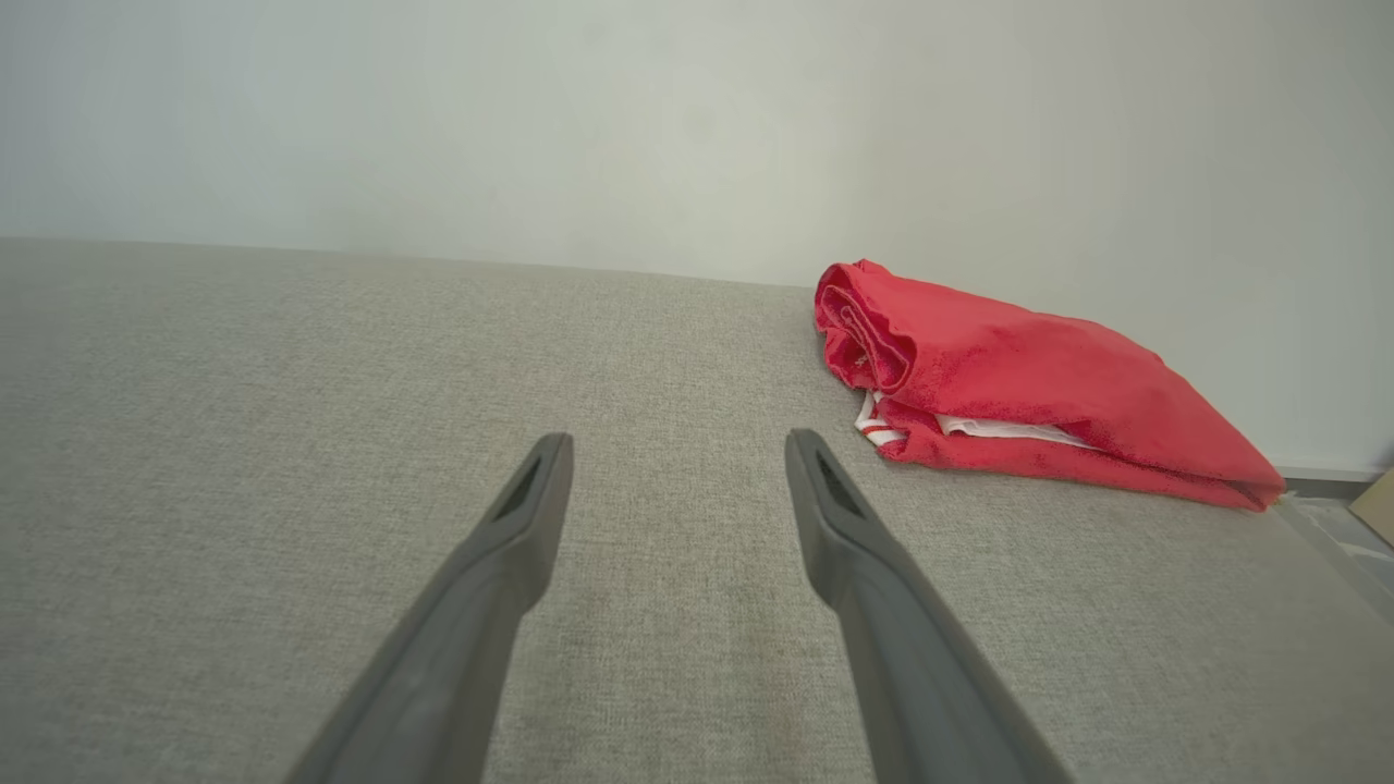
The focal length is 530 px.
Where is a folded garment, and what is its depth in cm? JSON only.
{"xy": [1024, 381], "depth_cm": 23.9}
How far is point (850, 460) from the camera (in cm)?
22.8
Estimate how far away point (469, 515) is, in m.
0.182
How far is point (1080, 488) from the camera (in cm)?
23.4
